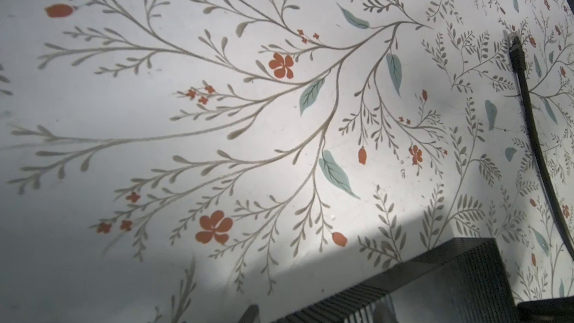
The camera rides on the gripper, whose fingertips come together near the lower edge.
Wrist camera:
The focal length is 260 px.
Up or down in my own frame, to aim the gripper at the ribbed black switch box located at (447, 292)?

In the end effector's frame, the vertical direction toward the ribbed black switch box located at (447, 292) is down.

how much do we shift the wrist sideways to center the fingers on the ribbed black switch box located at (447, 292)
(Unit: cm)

About 6.7 cm to the right.

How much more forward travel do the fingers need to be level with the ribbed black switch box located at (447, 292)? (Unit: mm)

The ribbed black switch box located at (447, 292): 28 mm.

